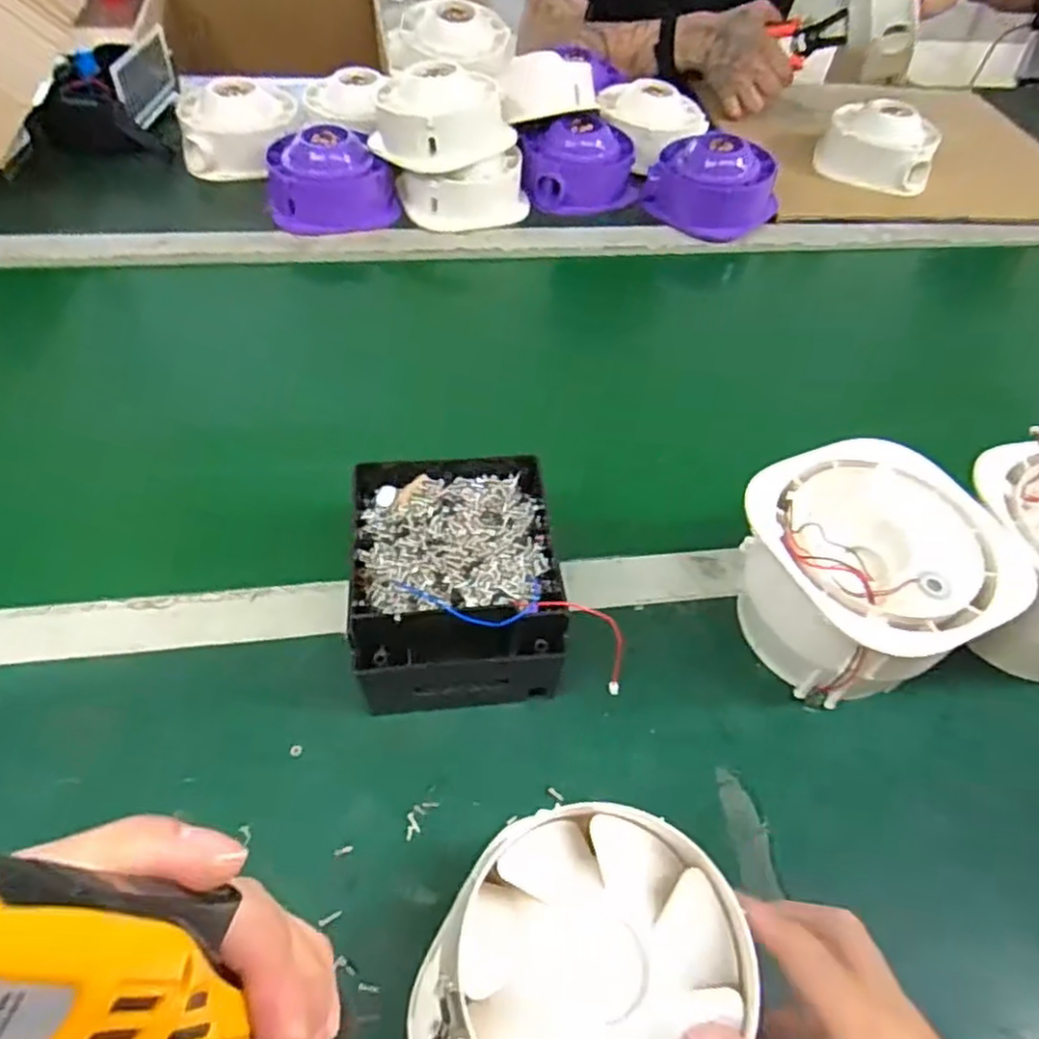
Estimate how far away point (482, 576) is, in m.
0.40
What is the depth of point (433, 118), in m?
0.69
